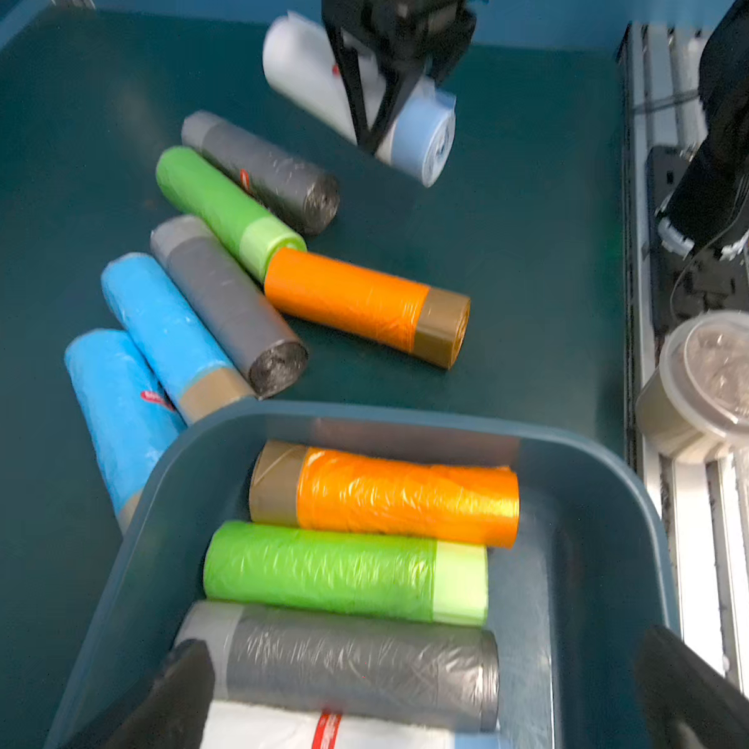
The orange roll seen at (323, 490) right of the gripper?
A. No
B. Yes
A
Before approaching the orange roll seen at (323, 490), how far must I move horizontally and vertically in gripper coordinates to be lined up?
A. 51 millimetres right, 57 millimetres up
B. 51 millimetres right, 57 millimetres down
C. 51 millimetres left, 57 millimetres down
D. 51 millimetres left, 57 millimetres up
C
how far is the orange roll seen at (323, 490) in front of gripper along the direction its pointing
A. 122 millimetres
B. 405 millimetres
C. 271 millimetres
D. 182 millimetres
A
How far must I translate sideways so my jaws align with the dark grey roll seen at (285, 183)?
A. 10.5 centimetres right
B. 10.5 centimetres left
B
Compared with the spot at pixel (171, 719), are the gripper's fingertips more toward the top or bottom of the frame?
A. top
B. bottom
A
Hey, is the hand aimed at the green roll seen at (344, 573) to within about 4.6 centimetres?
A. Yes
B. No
B
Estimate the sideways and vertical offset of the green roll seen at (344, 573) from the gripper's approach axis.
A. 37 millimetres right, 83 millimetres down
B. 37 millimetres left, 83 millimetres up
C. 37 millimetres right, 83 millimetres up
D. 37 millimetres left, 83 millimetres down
D
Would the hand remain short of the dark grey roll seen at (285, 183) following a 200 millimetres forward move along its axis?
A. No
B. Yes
B
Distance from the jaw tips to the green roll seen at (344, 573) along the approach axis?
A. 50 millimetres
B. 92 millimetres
B
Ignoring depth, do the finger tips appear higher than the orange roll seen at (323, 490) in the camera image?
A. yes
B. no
B
